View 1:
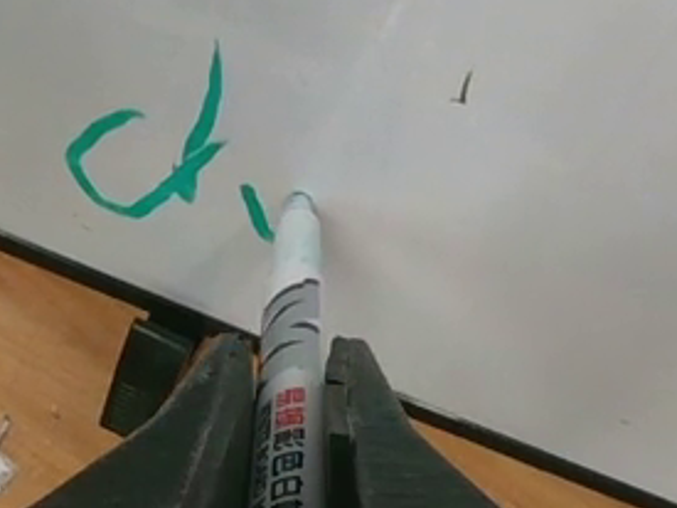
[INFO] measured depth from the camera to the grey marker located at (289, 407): 5 inches
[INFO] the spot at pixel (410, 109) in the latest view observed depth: 7 inches
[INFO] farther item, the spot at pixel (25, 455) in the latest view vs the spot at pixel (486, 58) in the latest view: the spot at pixel (25, 455) in the latest view
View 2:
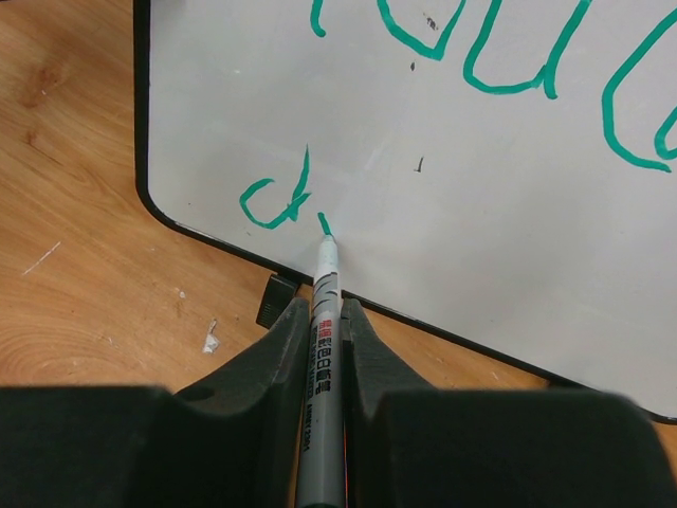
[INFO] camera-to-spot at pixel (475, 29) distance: 5 inches
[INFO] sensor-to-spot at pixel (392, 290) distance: 8 inches
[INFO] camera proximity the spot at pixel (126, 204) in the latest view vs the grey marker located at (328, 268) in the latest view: the grey marker located at (328, 268) in the latest view
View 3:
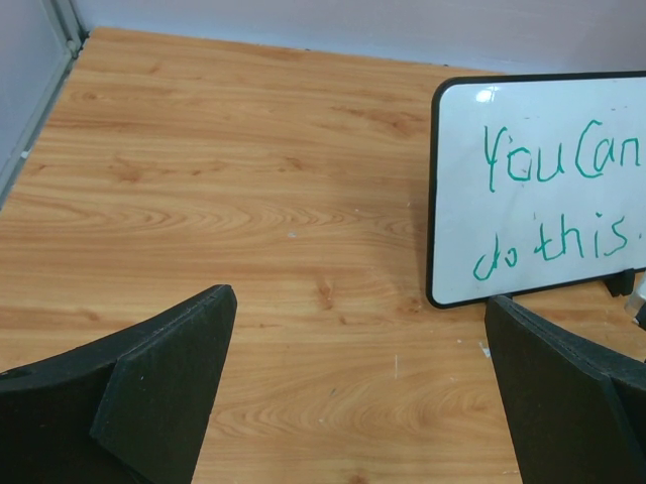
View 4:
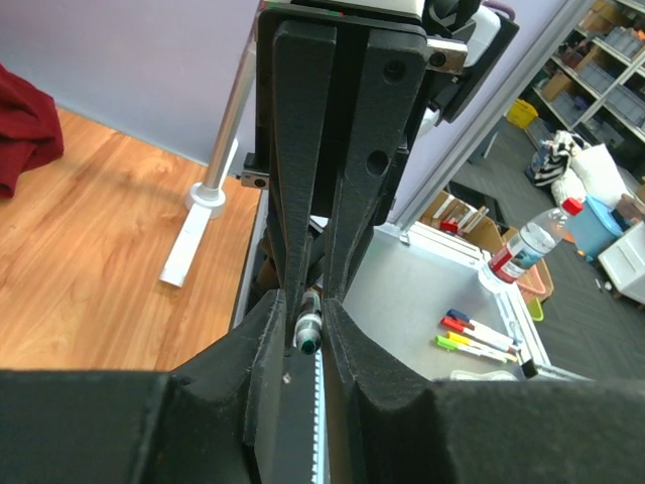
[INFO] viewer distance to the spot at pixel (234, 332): 4 inches
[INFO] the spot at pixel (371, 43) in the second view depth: 6 inches
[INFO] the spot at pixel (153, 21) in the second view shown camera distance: 6 inches
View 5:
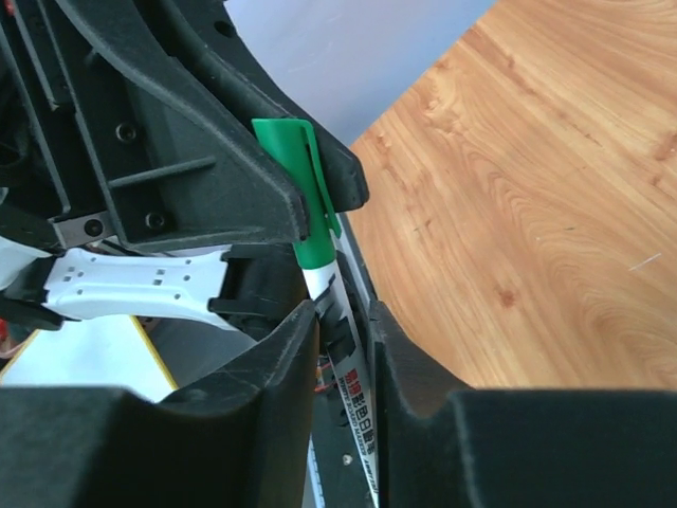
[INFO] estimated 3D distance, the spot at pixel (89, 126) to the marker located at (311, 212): 3 inches
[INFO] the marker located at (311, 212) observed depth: 5 inches
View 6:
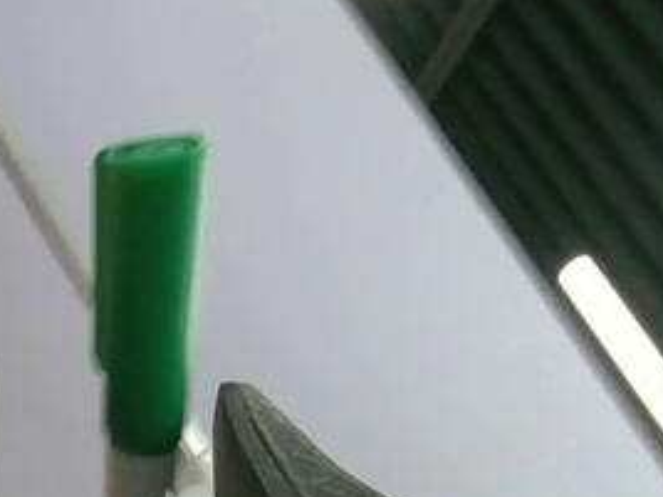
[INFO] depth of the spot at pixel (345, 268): 39 inches
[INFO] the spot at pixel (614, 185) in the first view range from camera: 7 inches
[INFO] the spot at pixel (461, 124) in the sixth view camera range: 130 inches
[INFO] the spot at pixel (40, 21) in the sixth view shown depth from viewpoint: 39 inches
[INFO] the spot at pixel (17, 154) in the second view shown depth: 9 inches
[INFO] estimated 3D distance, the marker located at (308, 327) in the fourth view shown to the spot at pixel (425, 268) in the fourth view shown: 28 inches
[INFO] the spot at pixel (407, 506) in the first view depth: 3 inches
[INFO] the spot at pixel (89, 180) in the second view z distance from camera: 9 inches
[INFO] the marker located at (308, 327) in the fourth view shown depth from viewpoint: 6 inches
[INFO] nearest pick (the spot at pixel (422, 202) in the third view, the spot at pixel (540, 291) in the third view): the spot at pixel (540, 291) in the third view
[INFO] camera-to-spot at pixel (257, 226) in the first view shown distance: 8 inches
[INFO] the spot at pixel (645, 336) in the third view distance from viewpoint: 17 inches
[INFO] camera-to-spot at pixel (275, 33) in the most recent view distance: 42 inches
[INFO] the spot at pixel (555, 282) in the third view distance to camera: 17 inches
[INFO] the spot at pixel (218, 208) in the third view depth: 19 inches
